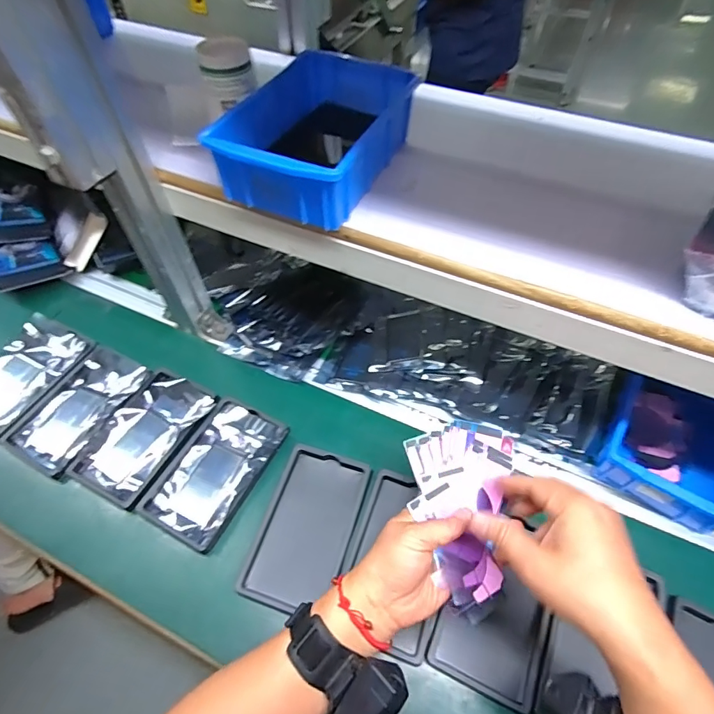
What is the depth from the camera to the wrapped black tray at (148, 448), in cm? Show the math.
Opposite edges: (186, 380), (95, 492)
Real size across the view ≈ 17.1 cm
Apparent size = sqrt((186 - 95)^2 + (492 - 380)^2) = 144 px
Focal length ≈ 440 px
Depth = focal length * real size / apparent size = 440 * 17.1 / 144 = 52.3 cm
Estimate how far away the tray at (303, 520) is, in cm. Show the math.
Opposite edges: (338, 457), (275, 608)
Real size across the view ≈ 17.1 cm
Apparent size = sqrt((338 - 275)^2 + (608 - 457)^2) = 164 px
Depth = focal length * real size / apparent size = 440 * 17.1 / 164 = 45.9 cm
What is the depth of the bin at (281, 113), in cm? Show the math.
Opposite edges: (219, 118), (389, 163)
Real size across the view ≈ 17.1 cm
Apparent size = sqrt((389 - 219)^2 + (163 - 118)^2) = 176 px
Depth = focal length * real size / apparent size = 440 * 17.1 / 176 = 42.8 cm
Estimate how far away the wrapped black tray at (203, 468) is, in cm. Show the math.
Opposite edges: (253, 410), (170, 533)
Real size across the view ≈ 16.9 cm
Apparent size = sqrt((253 - 170)^2 + (533 - 410)^2) = 148 px
Depth = focal length * real size / apparent size = 440 * 16.9 / 148 = 50.2 cm
